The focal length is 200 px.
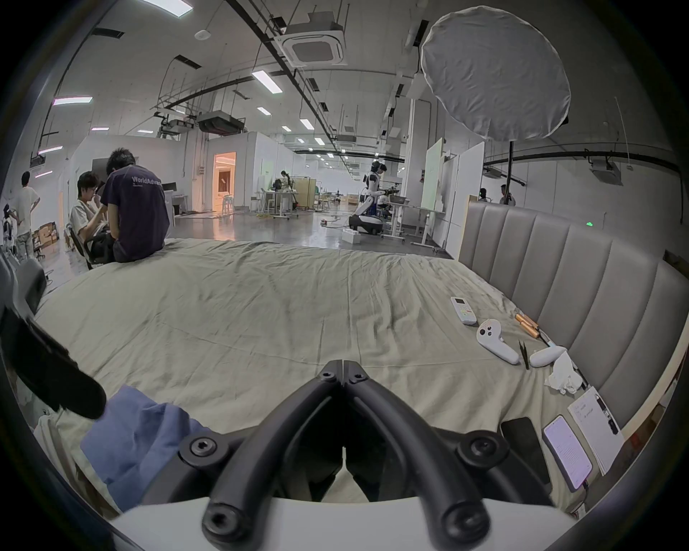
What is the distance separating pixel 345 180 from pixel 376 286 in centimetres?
682.0

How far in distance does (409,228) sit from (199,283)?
542.2 cm

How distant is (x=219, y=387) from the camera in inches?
9.63

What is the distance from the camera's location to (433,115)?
174.27 inches

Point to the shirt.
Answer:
(134,440)

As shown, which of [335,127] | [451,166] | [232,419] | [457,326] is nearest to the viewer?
[232,419]

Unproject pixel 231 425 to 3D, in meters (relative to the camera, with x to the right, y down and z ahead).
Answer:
(-0.151, 0.199, 0.195)

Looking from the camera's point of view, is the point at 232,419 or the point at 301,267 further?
the point at 301,267

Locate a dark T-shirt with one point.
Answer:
(134, 216)

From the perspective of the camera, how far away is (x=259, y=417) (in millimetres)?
218

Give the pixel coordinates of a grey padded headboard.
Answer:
(558,277)

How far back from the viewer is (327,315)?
472 millimetres

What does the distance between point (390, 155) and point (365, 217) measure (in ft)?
13.601

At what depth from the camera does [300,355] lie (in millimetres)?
345

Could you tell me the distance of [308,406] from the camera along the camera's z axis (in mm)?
61

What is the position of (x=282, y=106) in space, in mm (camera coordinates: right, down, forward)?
(-2209, -5965, 5328)

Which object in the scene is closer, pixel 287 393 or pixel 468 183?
pixel 287 393

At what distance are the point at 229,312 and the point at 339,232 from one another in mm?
3875

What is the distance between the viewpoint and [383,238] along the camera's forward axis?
12.735ft

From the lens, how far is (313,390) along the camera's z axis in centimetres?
7.1
